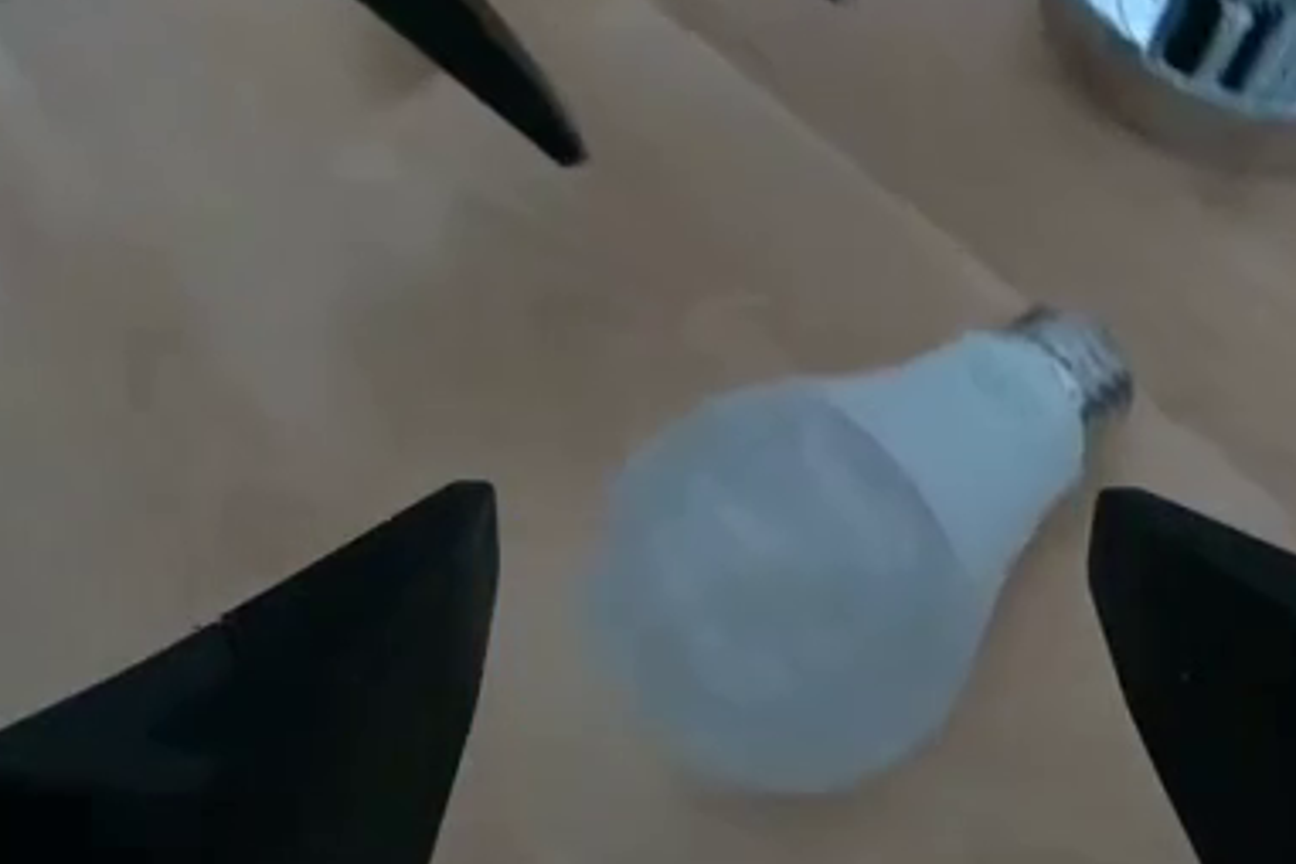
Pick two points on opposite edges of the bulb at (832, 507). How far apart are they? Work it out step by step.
True size ≈ 6.8 cm
Opposite edges: (688, 762), (916, 359)
Apparent size = √((916 - 688)² + (762 - 359)²) = 463 px
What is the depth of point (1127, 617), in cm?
10.0
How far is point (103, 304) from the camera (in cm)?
24.8
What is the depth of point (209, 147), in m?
0.266
